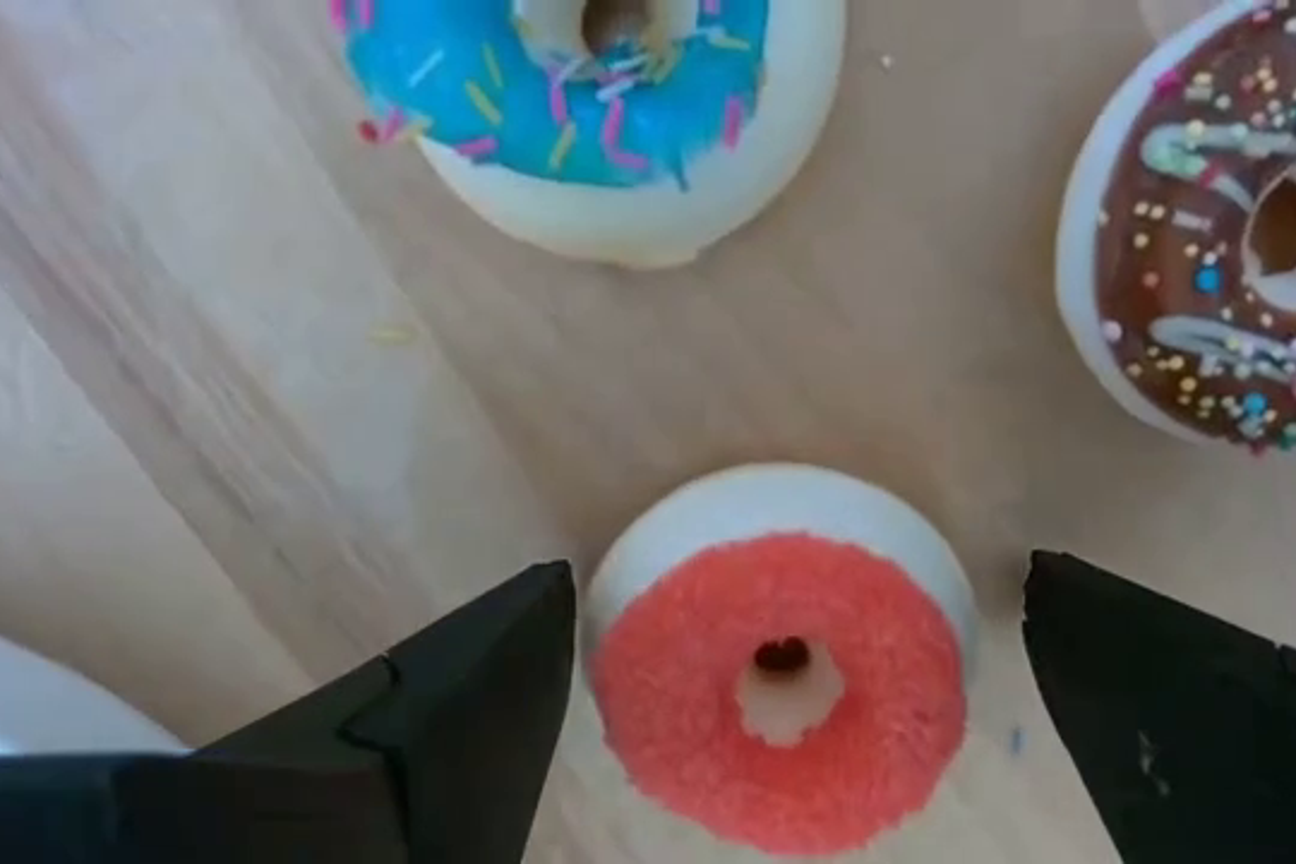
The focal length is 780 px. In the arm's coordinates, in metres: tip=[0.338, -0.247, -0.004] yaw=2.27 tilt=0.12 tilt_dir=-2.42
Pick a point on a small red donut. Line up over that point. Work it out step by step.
Small red donut: pixel (783, 697)
Going straight down, the gripper lands at: (792, 575)
Offset right in the picture ≈ -0.002 m
Offset up in the picture ≈ -0.007 m
Picture right, in the arm's axes = (cos(yaw), sin(yaw)) = (cos(2.27), sin(2.27)) = (-0.644, 0.765)
Picture up, in the arm's axes = (-sin(yaw), cos(yaw)) = (-0.765, -0.644)
Move = offset right × picture right + offset up × picture up = -0.002 × (-0.644, 0.765) + (-0.007) × (-0.765, -0.644) = (0.007, 0.003) m
Target = tip + move = (0.338, -0.247) + (0.007, 0.003) = (0.345, -0.244) m
Distance to move = √(0.007² + 0.003²) = 0.008 m
Lined up already (within 0.02 m)? 0.008 < 0.02, so yes
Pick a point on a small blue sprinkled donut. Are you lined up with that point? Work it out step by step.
Small blue sprinkled donut: pixel (596, 97)
Going straight down, the gripper lands at: (792, 575)
Offset right in the picture ≈ -0.022 m
Offset up in the picture ≈ 0.059 m
Picture right, in the arm's axes = (cos(yaw), sin(yaw)) = (cos(2.27), sin(2.27)) = (-0.644, 0.765)
Picture up, in the arm's axes = (-sin(yaw), cos(yaw)) = (-0.765, -0.644)
Move = offset right × picture right + offset up × picture up = -0.022 × (-0.644, 0.765) + 0.059 × (-0.765, -0.644) = (-0.031, -0.055) m
Target = tip + move = (0.338, -0.247) + (-0.031, -0.055) = (0.307, -0.302) m
Distance to move = √((-0.031)² + (-0.055)²) = 0.063 m
Lined up (within 0.02 m)? 0.063 ≥ 0.02, so no
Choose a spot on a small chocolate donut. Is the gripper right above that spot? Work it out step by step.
Small chocolate donut: pixel (1280, 217)
Going straight down, the gripper lands at: (792, 575)
Offset right in the picture ≈ 0.053 m
Offset up in the picture ≈ 0.048 m
Picture right, in the arm's axes = (cos(yaw), sin(yaw)) = (cos(2.27), sin(2.27)) = (-0.644, 0.765)
Picture up, in the arm's axes = (-sin(yaw), cos(yaw)) = (-0.765, -0.644)
Move = offset right × picture right + offset up × picture up = 0.053 × (-0.644, 0.765) + 0.048 × (-0.765, -0.644) = (-0.071, 0.010) m
Target = tip + move = (0.338, -0.247) + (-0.071, 0.010) = (0.267, -0.237) m
Distance to move = √((-0.071)² + 0.010²) = 0.072 m
Lined up (within 0.02 m)? 0.072 ≥ 0.02, so no
